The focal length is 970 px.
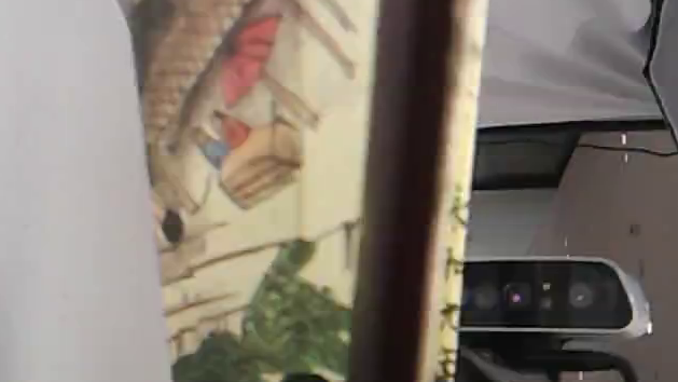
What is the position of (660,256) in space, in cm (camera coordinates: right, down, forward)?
(175.5, 35.7, 531.3)

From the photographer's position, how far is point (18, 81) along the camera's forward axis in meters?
0.394

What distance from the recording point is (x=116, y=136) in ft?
1.798

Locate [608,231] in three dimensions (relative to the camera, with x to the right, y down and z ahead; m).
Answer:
(1.642, 0.247, 5.919)

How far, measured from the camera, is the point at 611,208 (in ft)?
19.266

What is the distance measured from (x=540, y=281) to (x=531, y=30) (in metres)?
1.970

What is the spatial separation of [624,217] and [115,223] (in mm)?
5479

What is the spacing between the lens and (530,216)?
6550 millimetres

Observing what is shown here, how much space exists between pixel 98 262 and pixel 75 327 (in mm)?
50

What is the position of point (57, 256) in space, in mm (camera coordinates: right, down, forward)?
(-126, 29, 435)

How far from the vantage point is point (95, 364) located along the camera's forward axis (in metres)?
0.490

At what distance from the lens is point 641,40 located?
88.32 inches

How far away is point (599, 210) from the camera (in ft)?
19.779

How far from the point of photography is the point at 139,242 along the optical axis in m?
0.598

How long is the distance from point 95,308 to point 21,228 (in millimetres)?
111

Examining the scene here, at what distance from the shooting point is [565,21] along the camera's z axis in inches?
85.41

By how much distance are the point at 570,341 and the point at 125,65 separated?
0.347 m
